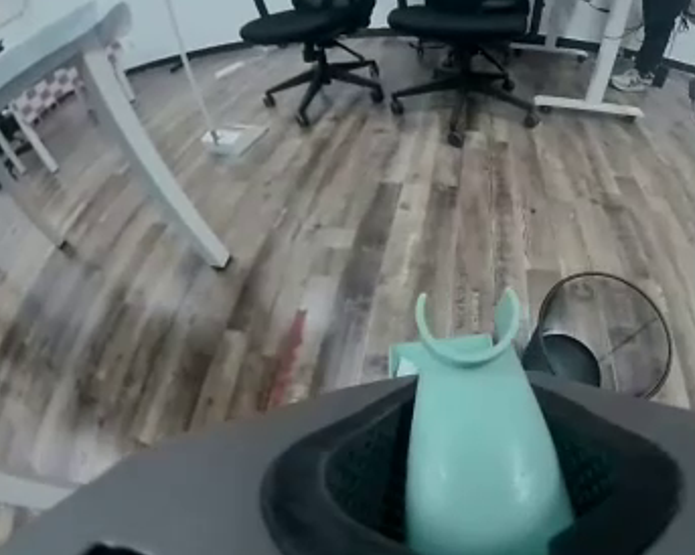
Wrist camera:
Prompt: Is the spot at pixel <221, 132> farther from the camera than the trash can near <606, 329>? Return a boolean.
Response: true

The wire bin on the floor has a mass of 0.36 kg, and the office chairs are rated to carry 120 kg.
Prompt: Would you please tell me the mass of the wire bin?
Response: 0.36 kg

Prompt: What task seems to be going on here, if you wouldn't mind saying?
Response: Unclear, perhaps moving around an office

Prompt: Is it the spot at pixel <598, 110> or the spot at pixel <691, 233> that's farther from the camera?
Response: the spot at pixel <598, 110>

Prompt: Please determine how far apart the spot at pixel <623, 154> and the trash can near <606, 329> are.
Response: ~84.2 cm

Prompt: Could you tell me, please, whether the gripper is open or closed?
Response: The gripper's curved mint-green tip looks open, with a gap between its two prongs.

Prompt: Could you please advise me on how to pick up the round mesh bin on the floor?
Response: Grip it gently by its rim and lift it upright, so the thin mesh doesn't bend.

Prompt: Would you say the spot at pixel <475, 159> sits under 50 cm away from the camera? Return a boolean.
Response: false

